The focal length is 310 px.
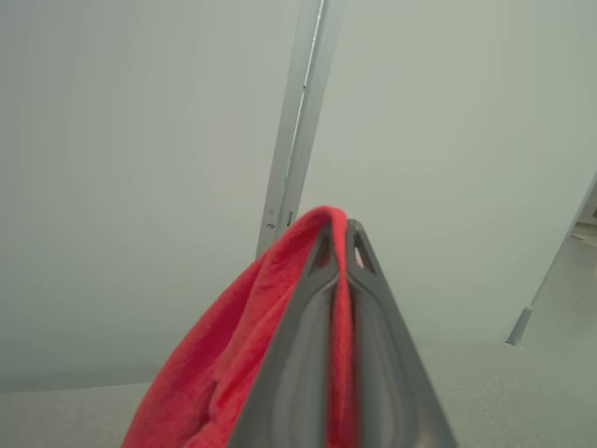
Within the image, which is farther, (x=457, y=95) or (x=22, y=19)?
(x=457, y=95)

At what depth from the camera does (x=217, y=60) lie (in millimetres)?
430

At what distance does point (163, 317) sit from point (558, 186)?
1045 mm

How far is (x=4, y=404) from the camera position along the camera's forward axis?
1.082ft

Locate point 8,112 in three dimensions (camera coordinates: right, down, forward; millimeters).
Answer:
(-358, -138, 390)

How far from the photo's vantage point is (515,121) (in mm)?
644

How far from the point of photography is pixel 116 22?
380mm

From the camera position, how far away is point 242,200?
53.9 cm

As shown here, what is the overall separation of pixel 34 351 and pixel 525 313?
50.90 inches

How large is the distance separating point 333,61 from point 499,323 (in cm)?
99.4

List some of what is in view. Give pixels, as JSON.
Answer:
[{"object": "red garment", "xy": [212, 360]}]

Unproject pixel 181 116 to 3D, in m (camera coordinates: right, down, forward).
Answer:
(-0.167, -0.156, 0.450)

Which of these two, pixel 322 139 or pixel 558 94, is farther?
pixel 558 94

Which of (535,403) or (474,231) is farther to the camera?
(474,231)

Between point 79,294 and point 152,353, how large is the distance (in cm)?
17.9

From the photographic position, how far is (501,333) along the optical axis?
3.255 feet

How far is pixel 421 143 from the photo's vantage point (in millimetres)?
602

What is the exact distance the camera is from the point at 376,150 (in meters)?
0.581
